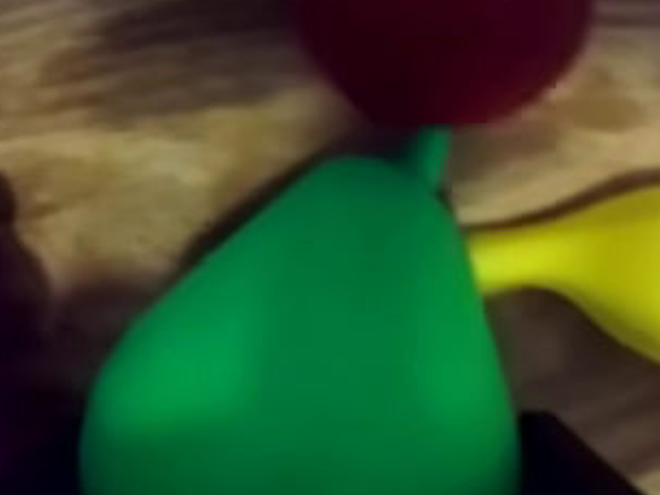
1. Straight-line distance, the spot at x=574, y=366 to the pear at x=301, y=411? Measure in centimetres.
8.3 centimetres
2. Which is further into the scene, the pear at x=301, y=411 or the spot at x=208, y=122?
the spot at x=208, y=122
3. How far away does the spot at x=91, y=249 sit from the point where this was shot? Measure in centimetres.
16.1 centimetres
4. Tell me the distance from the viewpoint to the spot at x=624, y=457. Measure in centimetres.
16.8 centimetres
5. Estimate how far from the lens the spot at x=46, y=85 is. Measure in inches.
6.2 inches
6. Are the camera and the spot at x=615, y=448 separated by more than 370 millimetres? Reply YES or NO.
NO
